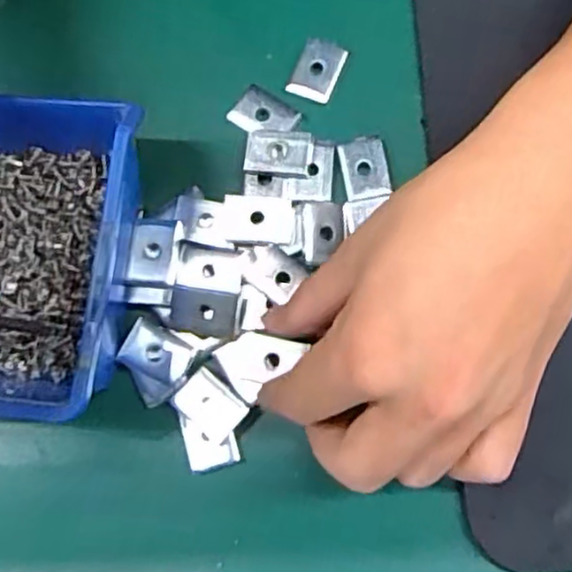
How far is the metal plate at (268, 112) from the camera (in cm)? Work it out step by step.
Edge pixels: (239, 99), (292, 131)
Actual span ≈ 2.8 cm
Span in the image = √((292 − 239)² + (131 − 99)²) = 62 px
Focal length ≈ 700 px
Depth = focal length × actual span / span in the image = 700 × 2.8 / 62 = 31.6 cm
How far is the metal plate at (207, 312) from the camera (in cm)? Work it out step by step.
Edge pixels: (170, 308), (235, 317)
Actual span ≈ 2.7 cm
Span in the image = √((235 − 170)² + (317 − 308)²) = 66 px
Depth = focal length × actual span / span in the image = 700 × 2.7 / 66 = 28.6 cm
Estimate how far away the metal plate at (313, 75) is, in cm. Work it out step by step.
Edge pixels: (331, 42), (305, 99)
Actual span ≈ 2.8 cm
Span in the image = √((331 − 305)² + (99 − 42)²) = 63 px
Depth = focal length × actual span / span in the image = 700 × 2.8 / 63 = 31.1 cm
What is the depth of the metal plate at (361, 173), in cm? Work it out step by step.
Edge pixels: (358, 137), (371, 199)
Actual span ≈ 2.8 cm
Span in the image = √((371 − 358)² + (199 − 137)²) = 63 px
Depth = focal length × actual span / span in the image = 700 × 2.8 / 63 = 31.1 cm
